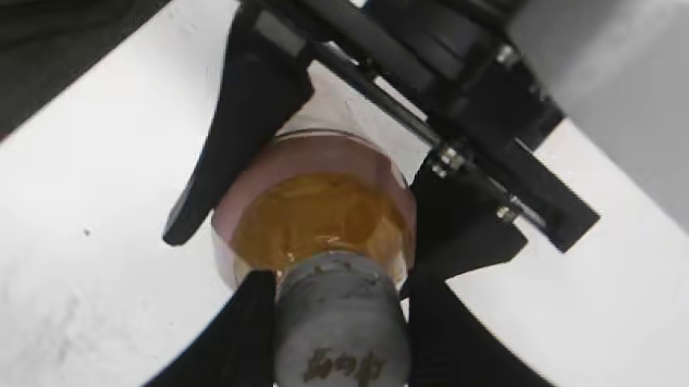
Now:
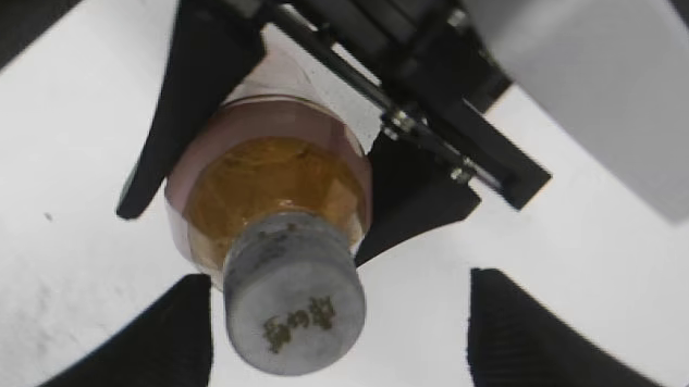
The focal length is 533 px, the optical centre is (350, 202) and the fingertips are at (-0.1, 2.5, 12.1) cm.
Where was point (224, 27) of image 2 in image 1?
[270, 66]
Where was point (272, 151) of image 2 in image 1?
[320, 185]
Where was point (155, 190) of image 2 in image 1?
[202, 218]
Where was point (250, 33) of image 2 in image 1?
[297, 71]
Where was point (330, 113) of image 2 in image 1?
[376, 148]
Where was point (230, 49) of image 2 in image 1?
[277, 87]
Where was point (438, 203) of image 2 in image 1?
[484, 241]
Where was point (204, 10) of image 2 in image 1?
[250, 52]
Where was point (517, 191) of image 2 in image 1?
[564, 232]
